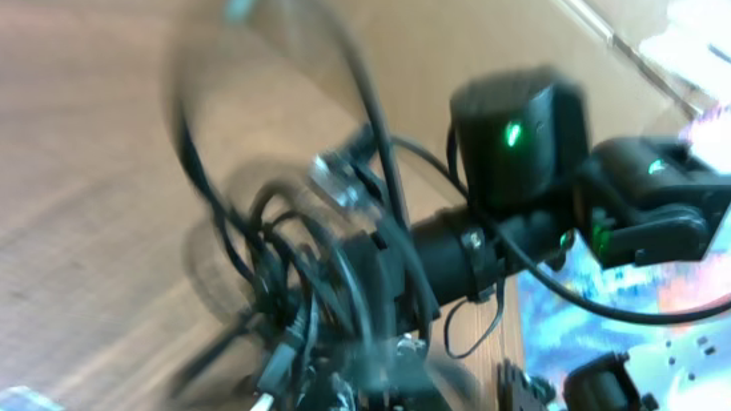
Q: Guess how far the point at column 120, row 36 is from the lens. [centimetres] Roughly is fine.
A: 59 centimeters
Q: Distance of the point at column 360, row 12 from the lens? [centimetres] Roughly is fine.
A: 88 centimeters
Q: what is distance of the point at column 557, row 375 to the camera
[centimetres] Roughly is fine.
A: 108 centimeters
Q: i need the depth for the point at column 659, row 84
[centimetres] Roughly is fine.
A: 77 centimeters
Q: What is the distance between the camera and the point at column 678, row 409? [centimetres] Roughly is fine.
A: 35 centimeters
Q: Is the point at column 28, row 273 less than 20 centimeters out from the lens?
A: No
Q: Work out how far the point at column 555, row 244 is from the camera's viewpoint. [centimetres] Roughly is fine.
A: 26 centimeters
